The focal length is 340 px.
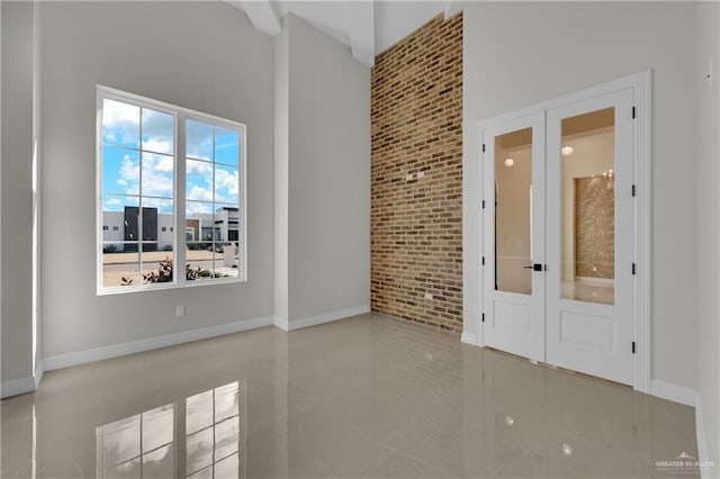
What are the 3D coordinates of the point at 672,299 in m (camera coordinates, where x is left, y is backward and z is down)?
(-2.45, -2.64, 0.47)

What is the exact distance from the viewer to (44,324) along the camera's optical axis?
317 centimetres

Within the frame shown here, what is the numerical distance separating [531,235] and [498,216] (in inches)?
16.9

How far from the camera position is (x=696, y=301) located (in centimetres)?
252

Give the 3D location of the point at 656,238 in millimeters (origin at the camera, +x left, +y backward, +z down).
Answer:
(-2395, -2721, -5)

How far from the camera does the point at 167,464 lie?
1890 millimetres

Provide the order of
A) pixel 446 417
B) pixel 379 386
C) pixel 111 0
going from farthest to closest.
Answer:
pixel 111 0 → pixel 379 386 → pixel 446 417

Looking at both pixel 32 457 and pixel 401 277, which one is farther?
pixel 401 277

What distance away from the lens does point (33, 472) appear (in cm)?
183

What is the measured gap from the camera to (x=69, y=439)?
6.98 ft

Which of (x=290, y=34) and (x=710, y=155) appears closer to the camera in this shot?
(x=710, y=155)

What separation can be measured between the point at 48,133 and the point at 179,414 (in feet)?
9.50

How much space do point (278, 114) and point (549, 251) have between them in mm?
3867

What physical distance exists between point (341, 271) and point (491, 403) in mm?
3045

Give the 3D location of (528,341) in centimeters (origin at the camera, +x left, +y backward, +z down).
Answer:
(-174, -349, 106)

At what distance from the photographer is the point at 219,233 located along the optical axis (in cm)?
446

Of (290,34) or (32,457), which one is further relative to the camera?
(290,34)

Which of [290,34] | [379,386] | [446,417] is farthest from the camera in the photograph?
[290,34]

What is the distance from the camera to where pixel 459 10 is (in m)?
4.26

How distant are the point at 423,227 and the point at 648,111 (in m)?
2.68

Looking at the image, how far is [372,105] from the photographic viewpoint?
5.61 metres

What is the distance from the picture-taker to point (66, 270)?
3.28 meters

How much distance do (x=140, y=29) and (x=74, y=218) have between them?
2.17 metres
